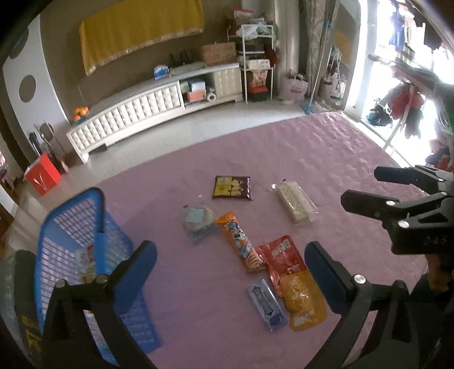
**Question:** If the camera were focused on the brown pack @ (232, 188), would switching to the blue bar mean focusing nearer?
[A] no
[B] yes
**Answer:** B

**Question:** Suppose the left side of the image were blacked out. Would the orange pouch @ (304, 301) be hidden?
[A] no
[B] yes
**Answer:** A

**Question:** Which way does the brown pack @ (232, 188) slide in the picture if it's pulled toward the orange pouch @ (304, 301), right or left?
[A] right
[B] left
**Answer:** A

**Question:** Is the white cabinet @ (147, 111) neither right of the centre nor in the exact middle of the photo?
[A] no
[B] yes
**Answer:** B

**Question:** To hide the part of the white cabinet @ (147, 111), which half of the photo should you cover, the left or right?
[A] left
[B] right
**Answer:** A

